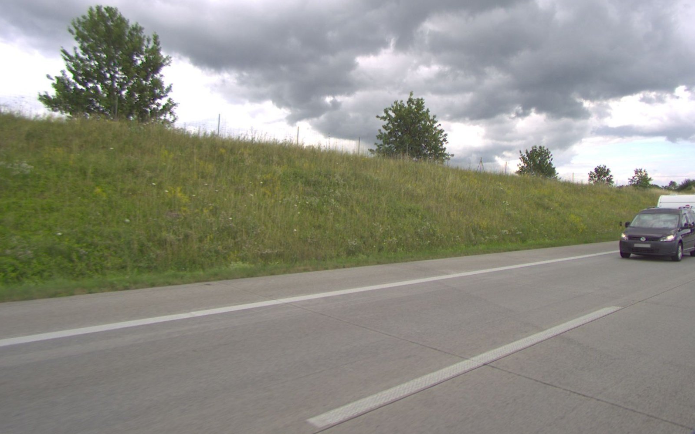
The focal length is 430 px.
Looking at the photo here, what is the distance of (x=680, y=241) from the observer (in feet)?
45.2

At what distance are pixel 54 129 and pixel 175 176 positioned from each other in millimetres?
5002

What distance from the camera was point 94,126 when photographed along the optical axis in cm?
1855

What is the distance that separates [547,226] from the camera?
28552 millimetres

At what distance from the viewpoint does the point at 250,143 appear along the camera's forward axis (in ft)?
76.2

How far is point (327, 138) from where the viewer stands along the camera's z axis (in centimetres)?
2707

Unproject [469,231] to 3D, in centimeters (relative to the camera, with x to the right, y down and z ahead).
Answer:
(640, 71, 2235)

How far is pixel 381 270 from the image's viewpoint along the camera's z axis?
432 inches

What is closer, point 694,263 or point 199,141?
point 694,263

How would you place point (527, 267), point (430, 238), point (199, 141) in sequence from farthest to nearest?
point (199, 141) > point (430, 238) > point (527, 267)

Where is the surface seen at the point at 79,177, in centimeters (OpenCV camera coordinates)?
(-891, -127, 1476)

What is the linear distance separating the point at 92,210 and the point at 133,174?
11.4ft

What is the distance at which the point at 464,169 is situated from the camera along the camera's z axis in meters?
34.1

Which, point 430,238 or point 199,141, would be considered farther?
point 199,141

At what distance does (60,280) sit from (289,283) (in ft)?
17.2

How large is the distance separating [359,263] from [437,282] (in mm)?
3540

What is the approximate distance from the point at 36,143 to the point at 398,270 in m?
14.3

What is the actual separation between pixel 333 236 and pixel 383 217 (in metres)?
3.85

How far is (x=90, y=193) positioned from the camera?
14.2 meters

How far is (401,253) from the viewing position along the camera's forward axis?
52.0 ft

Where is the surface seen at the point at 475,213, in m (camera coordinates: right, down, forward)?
(7.84, -0.24, 26.16)

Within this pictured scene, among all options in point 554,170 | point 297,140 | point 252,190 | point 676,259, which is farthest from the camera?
point 554,170

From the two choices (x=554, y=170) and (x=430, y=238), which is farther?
(x=554, y=170)
